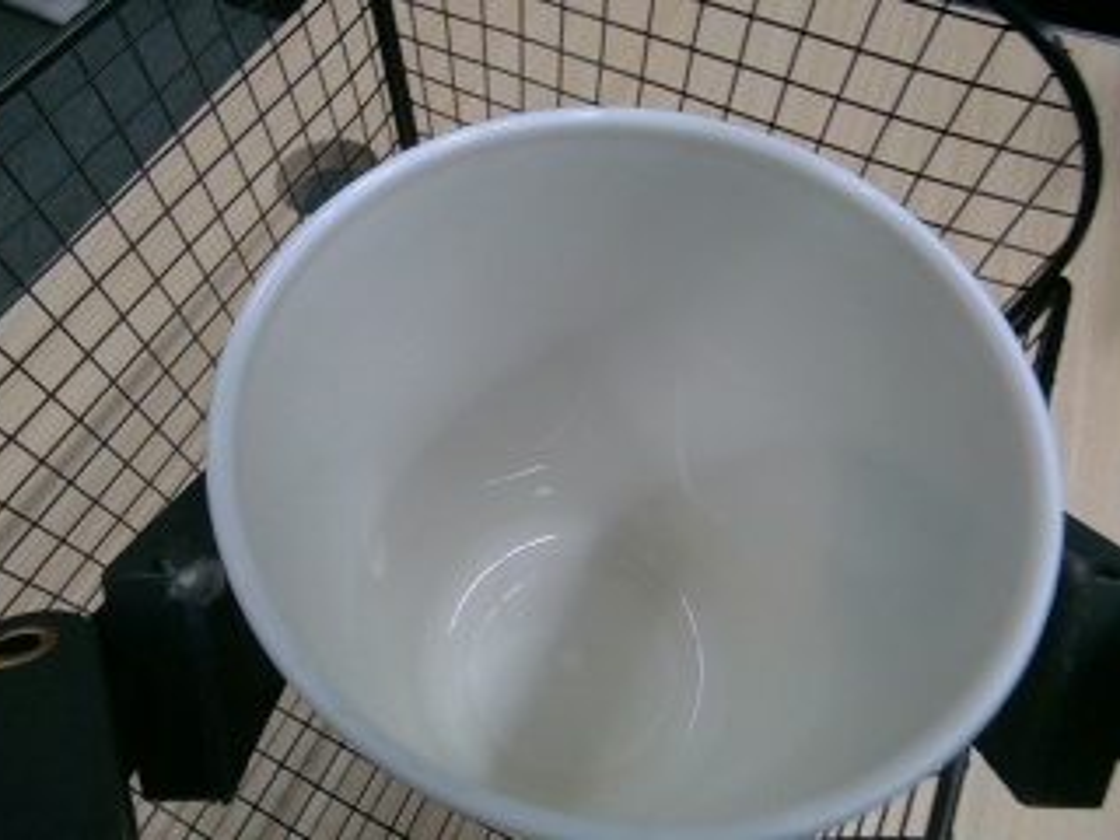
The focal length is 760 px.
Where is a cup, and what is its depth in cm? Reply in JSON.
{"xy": [628, 474], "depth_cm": 11.3}
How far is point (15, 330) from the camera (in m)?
0.316
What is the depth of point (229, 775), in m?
0.069
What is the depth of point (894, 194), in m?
0.344
